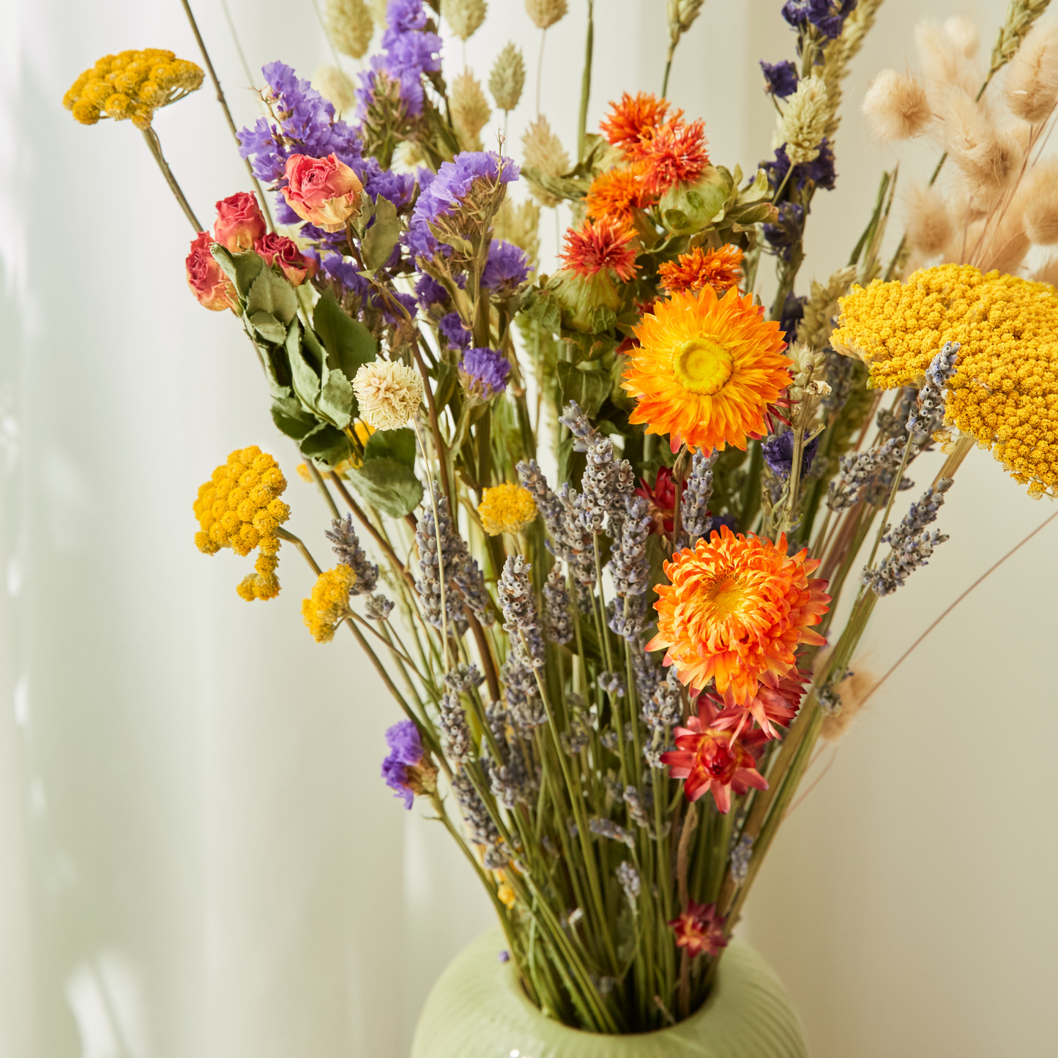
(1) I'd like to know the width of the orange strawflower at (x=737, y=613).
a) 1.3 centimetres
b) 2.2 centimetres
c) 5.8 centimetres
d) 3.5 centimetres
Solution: c) 5.8 centimetres
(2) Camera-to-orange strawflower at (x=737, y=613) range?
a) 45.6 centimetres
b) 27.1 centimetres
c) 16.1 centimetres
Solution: a) 45.6 centimetres
